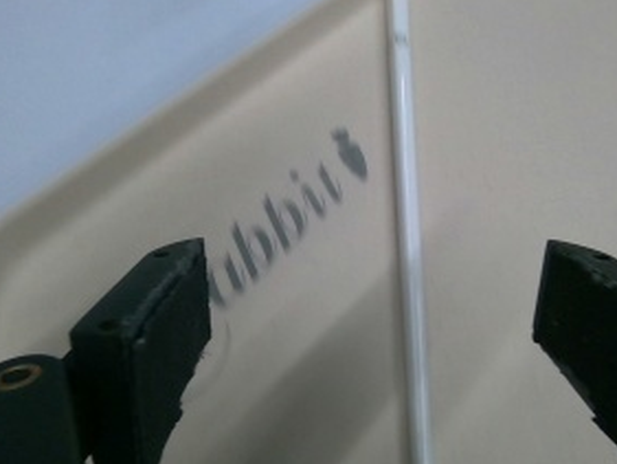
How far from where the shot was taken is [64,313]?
0.136 meters

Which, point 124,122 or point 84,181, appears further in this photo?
point 124,122

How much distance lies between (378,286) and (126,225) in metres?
0.080

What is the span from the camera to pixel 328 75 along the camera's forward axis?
7.09 inches

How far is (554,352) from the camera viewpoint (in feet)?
0.294

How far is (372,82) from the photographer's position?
0.595 feet

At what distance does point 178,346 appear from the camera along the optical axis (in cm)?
8.2

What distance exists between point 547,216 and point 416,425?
0.088 meters

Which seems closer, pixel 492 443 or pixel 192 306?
pixel 192 306

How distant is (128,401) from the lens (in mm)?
67

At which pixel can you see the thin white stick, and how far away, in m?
(407, 262), 0.153 m

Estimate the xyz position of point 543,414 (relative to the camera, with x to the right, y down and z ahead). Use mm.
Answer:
(71, 55, 138)

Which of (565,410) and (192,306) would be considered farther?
(565,410)

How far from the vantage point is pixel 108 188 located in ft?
0.489

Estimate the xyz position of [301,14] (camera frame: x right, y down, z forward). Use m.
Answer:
(-0.002, -0.080, 0.177)

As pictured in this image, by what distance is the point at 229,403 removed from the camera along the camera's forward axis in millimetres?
131

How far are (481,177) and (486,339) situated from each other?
0.194ft
